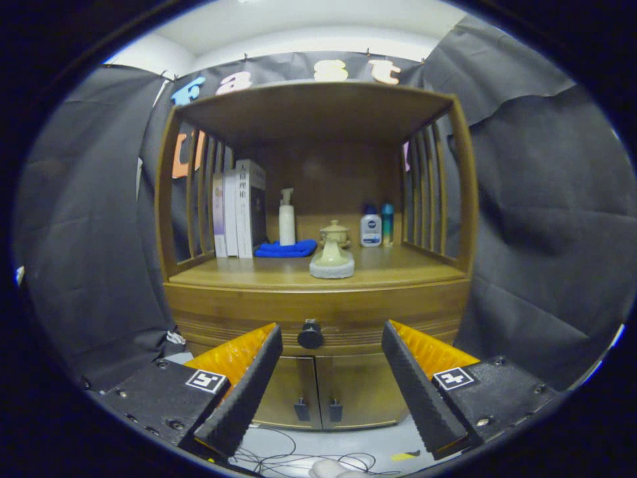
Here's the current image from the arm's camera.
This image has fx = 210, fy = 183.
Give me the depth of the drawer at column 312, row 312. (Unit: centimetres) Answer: Approx. 29.6 centimetres.
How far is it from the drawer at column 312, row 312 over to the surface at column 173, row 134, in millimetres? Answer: Approx. 444 millimetres.
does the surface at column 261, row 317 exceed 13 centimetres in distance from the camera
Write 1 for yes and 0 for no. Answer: 1
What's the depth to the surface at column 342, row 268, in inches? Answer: Approx. 12.7 inches.
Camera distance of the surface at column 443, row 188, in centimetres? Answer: Approx. 35.5 centimetres.
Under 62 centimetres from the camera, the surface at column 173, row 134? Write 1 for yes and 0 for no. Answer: 1
